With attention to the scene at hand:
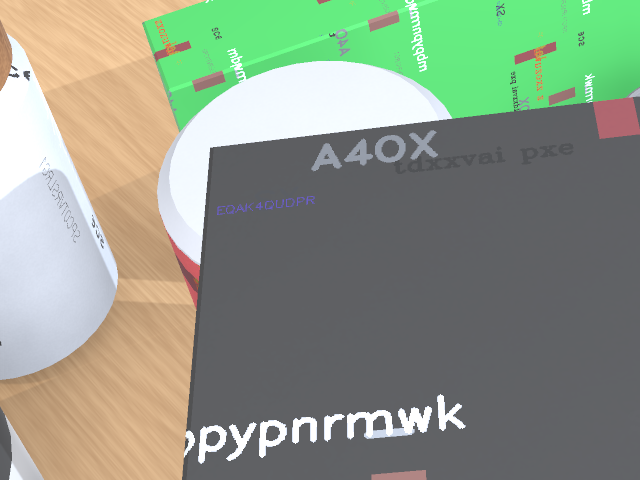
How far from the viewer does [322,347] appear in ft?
0.570

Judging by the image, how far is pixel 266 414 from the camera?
0.168 metres

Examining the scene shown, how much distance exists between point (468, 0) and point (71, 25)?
21.7cm

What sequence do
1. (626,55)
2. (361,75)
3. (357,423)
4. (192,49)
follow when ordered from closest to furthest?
(357,423)
(361,75)
(192,49)
(626,55)

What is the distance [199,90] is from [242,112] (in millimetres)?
53

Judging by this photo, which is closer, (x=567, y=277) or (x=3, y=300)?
(x=567, y=277)

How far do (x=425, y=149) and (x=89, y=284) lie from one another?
0.819ft

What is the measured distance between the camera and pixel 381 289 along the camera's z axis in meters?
0.178

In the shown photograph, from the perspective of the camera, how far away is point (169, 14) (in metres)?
0.406

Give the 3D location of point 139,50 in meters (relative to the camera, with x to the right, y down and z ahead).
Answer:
(-0.071, -0.075, 0.536)

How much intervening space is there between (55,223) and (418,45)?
11.9 centimetres

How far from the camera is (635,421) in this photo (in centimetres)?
15.9

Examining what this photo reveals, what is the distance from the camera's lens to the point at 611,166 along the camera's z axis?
0.610 feet

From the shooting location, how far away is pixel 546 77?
1.395ft

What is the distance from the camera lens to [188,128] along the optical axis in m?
0.336

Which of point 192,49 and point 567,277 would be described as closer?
point 567,277

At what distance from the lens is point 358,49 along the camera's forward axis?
1.292 ft

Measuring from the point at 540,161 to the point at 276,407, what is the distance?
0.052 metres

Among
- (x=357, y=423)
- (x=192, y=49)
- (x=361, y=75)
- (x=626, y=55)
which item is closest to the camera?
(x=357, y=423)

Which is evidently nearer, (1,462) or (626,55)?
(1,462)

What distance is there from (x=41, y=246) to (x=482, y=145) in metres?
0.233

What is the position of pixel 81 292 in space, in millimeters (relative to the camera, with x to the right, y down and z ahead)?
(-74, 16, 424)

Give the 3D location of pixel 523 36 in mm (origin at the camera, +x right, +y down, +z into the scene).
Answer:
(61, -61, 410)
